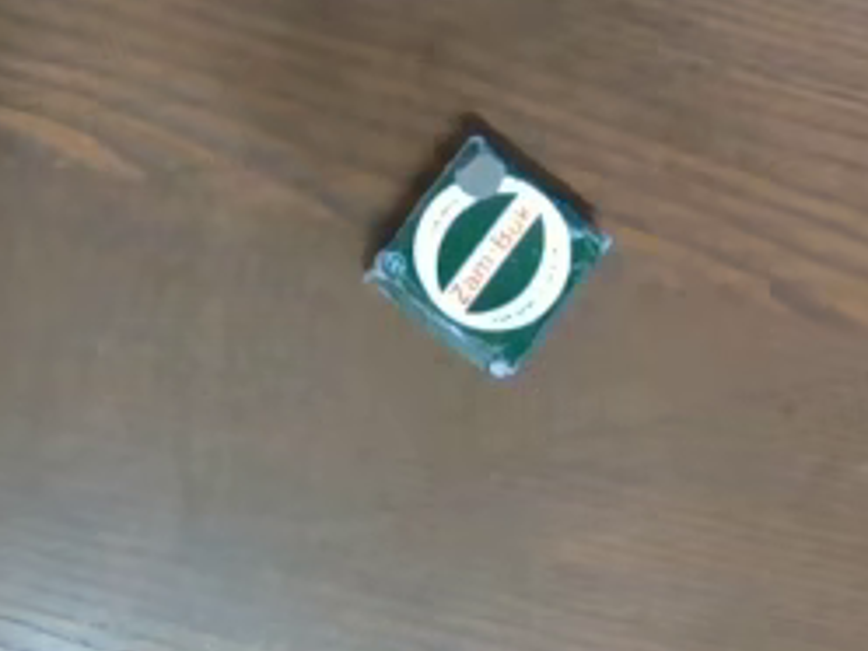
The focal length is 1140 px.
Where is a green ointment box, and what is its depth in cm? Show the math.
Location: (498, 246)
Edges: (432, 329), (545, 178)
Size in the image = √((545 - 432)² + (329 - 178)²) = 189 px
True size ≈ 6.8 cm
Depth = focal length · true size / size in the image = 1140 · 6.8 / 189 = 41.0 cm
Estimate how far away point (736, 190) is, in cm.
44.1
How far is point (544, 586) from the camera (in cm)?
42.2
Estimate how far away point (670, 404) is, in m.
0.431
